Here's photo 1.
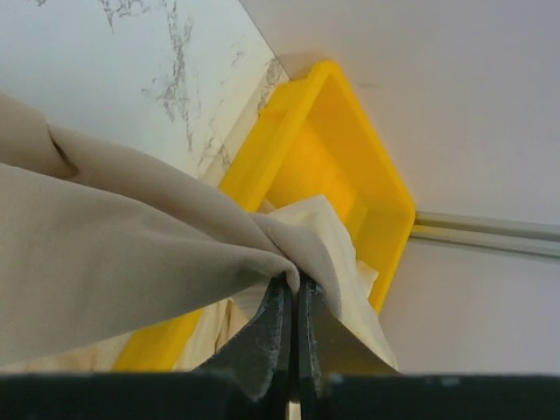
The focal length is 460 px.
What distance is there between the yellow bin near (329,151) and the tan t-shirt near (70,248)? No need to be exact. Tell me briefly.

roughly 36 centimeters

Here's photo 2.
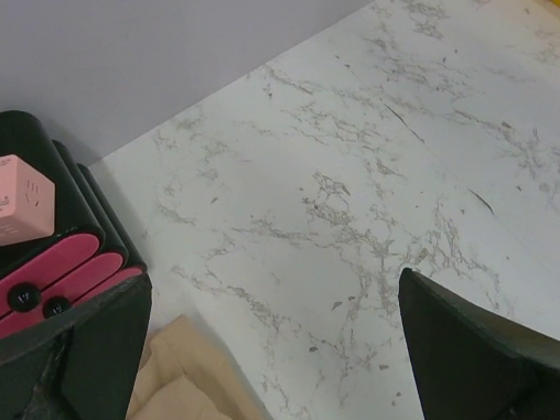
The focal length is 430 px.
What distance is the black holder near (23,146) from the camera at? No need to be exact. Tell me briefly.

Close to 48 centimeters.

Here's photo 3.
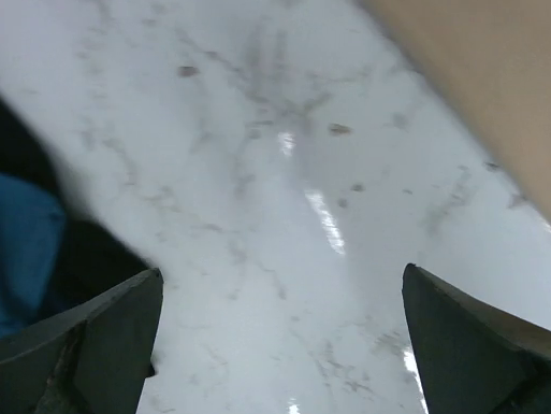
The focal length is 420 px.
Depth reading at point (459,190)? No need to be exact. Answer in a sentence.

That's 23 centimeters.

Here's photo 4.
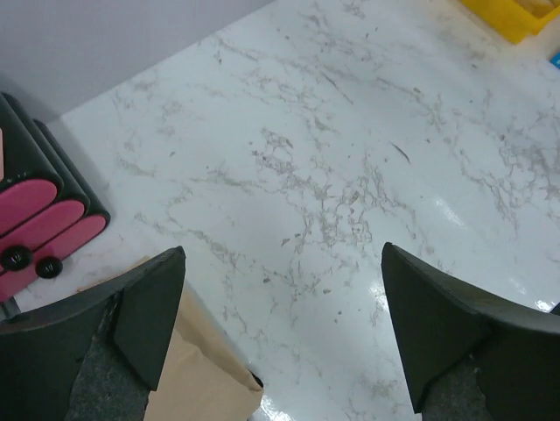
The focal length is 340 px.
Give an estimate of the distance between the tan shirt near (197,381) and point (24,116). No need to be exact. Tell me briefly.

Somewhere around 40 centimeters.

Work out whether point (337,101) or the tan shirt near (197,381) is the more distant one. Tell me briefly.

Farther: point (337,101)

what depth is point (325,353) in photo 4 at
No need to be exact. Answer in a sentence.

Point (325,353) in photo 4 sits about 45 centimeters away.

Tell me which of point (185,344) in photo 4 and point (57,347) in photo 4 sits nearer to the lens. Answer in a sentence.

It looks like point (57,347) in photo 4 is nearer.

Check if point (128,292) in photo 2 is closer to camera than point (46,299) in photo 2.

Yes

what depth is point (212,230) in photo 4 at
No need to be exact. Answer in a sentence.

It's roughly 51 centimeters from the lens.

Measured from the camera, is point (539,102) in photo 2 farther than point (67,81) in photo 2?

Yes

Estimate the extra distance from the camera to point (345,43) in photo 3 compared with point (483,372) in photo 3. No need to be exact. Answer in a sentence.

It's 12 centimeters farther away.

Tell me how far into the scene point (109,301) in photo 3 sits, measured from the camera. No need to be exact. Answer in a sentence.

Its depth is about 11 centimeters.

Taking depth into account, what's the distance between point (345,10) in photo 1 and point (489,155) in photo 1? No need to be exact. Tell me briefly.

Estimated: 19 centimeters.

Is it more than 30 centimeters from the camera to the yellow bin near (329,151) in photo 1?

Yes

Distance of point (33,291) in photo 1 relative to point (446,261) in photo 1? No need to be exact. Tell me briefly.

Just about 45 centimeters.

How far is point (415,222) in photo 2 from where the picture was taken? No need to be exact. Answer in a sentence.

The depth is 58 centimeters.

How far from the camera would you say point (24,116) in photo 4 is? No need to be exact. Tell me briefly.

Maybe 44 centimeters.

